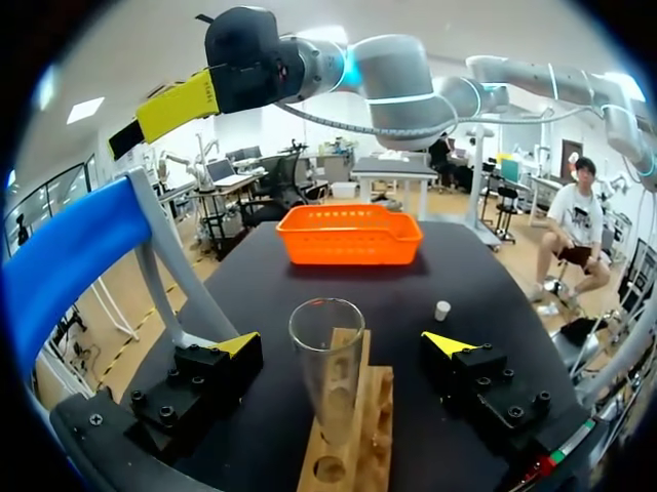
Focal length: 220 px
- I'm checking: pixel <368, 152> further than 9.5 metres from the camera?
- no
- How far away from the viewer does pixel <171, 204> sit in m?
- ~3.68 metres
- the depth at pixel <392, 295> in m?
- ~0.37 metres
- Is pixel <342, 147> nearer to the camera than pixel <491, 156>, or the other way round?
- pixel <342, 147>
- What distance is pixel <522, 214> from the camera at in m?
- ~2.92 metres
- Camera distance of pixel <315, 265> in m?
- ~0.46 metres
